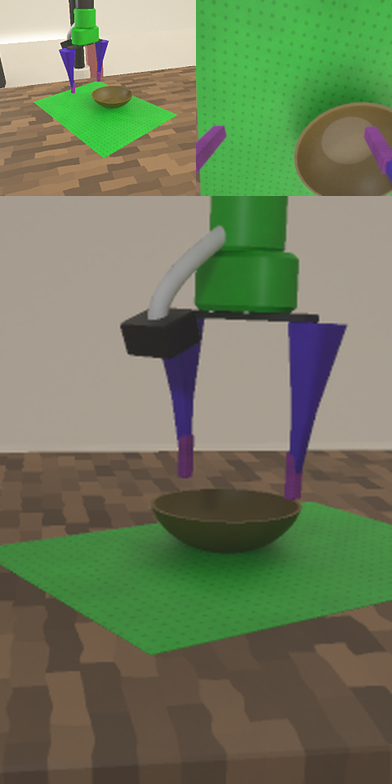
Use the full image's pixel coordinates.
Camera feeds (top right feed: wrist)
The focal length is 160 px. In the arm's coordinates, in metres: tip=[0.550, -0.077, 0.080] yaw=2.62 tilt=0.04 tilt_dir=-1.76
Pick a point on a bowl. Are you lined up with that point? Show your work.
Bowl: at (347, 153)
Spot straight below the gripper: (301, 100)
Offset right in the image ≈ 0.055 m
Offset up in the image ≈ -0.068 m
Image right, in the arm's axes = (cos(yaw), sin(yaw)) = (cos(2.62), sin(2.62)) = (-0.867, 0.498)
Image up, in the arm's axes = (-sin(yaw), cos(yaw)) = (-0.498, -0.867)
Move = offset right * image right + offset up * image up = 0.055 * (-0.867, 0.498) + (-0.068) * (-0.498, -0.867) = (-0.014, 0.086) m
Target = tip + move = (0.550, -0.077) + (-0.014, 0.086) = (0.536, 0.009) m
Distance to move = sqrt((-0.014)^2 + 0.086^2) = 0.087 m
Lined up (within 0.02 m)? 0.087 >= 0.02, so no
